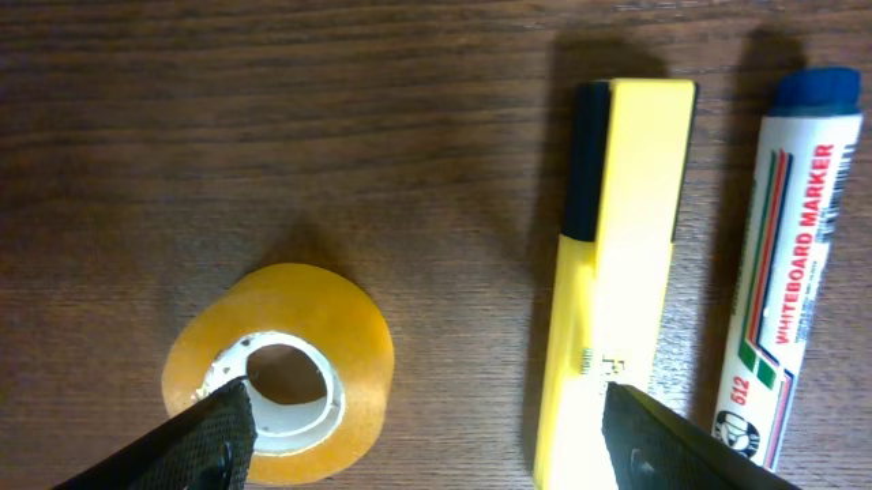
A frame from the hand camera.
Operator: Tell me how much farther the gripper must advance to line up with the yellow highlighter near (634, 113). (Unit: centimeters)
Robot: Looks like 1.8cm.
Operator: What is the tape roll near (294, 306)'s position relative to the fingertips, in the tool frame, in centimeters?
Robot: That's 3.2cm to the left, 1.5cm up and 1.5cm forward.
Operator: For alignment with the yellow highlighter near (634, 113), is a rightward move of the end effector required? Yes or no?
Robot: yes
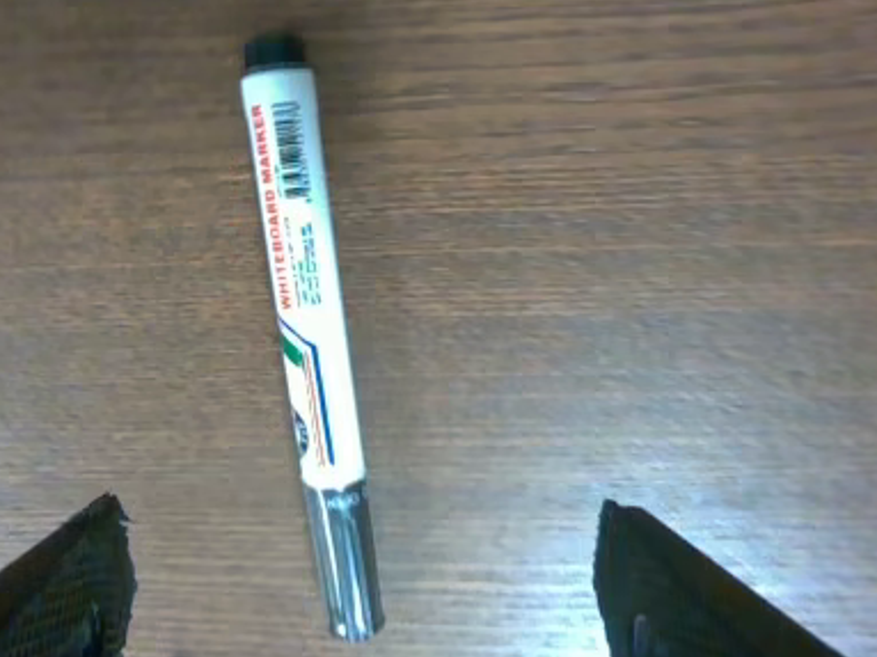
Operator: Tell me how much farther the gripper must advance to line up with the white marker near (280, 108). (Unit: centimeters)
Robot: Looks like 8.8cm.
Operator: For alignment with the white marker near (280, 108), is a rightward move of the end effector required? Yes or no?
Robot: no
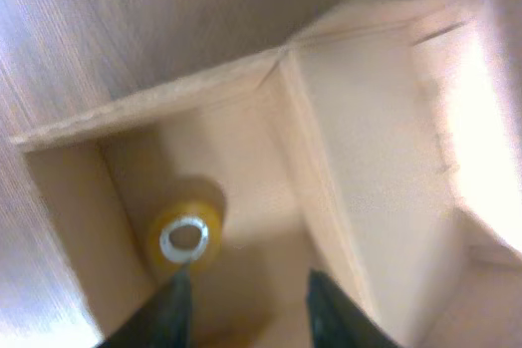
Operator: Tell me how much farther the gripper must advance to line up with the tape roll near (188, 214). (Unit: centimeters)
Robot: Looks like 14.2cm.
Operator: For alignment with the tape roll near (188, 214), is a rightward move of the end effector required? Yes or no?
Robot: no
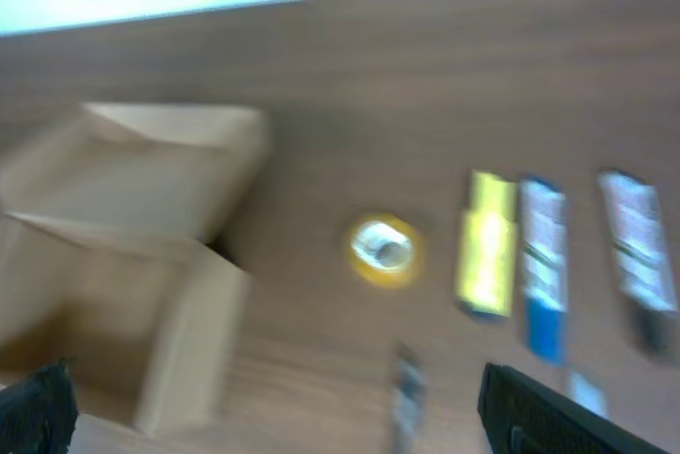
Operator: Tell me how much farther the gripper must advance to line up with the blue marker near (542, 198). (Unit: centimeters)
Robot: Looks like 25.3cm.
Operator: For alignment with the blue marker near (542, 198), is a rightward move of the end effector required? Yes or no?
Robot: yes
